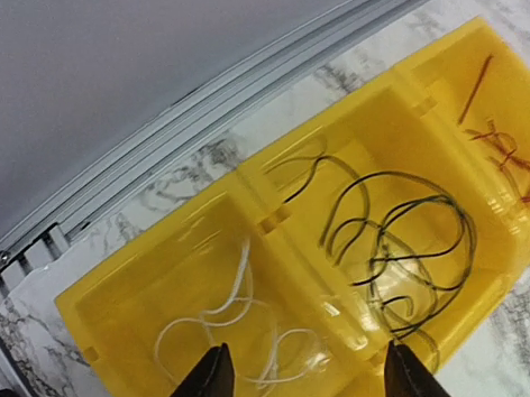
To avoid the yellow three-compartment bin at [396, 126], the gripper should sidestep left.
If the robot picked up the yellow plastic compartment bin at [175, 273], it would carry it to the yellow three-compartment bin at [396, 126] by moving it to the right in the frame.
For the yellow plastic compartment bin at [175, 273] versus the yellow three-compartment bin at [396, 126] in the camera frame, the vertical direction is down.
